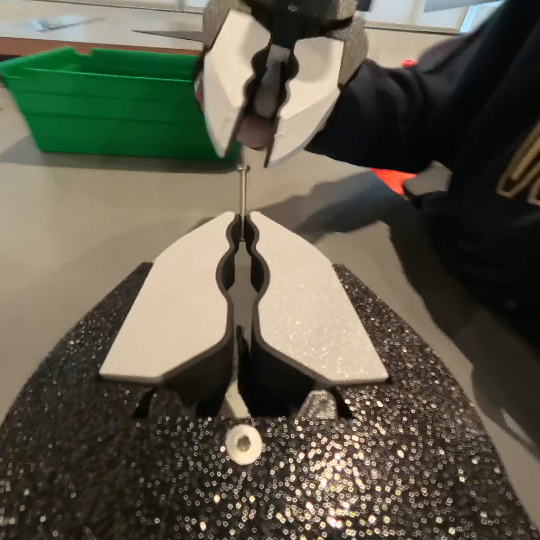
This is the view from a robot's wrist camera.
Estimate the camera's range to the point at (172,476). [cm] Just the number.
5
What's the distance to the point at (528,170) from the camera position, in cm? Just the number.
20
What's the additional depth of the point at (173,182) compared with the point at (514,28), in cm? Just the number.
10
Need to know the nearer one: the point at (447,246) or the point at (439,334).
point at (439,334)
